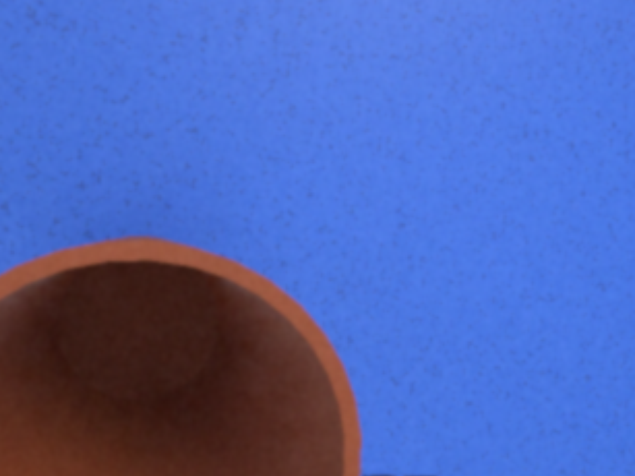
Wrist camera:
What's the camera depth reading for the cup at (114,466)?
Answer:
approximately 17.5 cm
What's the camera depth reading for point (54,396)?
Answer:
approximately 18.6 cm
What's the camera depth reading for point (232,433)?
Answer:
approximately 17.3 cm
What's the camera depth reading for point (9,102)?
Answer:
approximately 20.0 cm
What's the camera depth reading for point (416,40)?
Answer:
approximately 22.5 cm
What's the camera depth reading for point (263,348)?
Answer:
approximately 16.5 cm
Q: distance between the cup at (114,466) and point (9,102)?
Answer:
approximately 10.4 cm
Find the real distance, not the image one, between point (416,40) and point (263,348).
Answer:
approximately 11.6 cm
